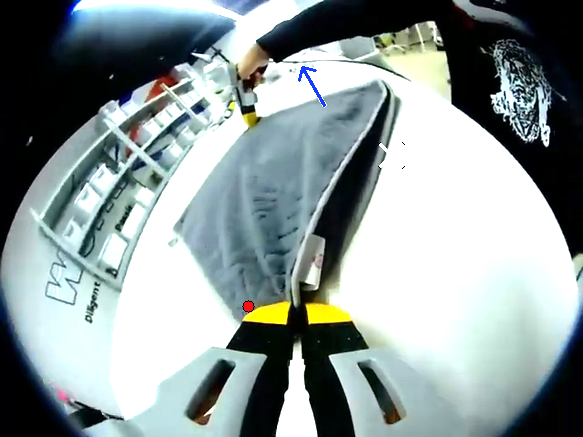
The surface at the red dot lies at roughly 13.4 cm from the camera.
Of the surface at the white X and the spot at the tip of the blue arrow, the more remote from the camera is the spot at the tip of the blue arrow.
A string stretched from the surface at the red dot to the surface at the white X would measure 17.6 cm.
